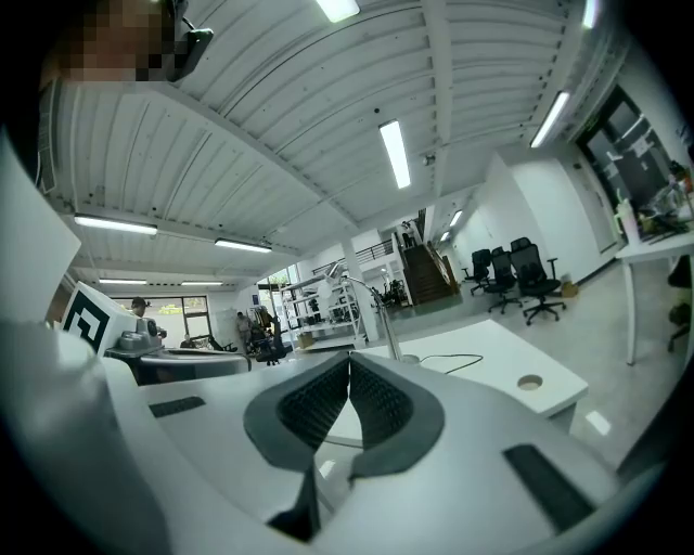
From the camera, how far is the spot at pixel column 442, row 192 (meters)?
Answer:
3.21
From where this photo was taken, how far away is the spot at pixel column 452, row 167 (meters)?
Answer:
2.48
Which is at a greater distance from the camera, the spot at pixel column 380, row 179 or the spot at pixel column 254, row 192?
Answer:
spot at pixel column 380, row 179
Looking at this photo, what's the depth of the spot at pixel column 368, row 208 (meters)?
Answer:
3.49
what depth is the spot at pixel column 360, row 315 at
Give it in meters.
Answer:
3.88
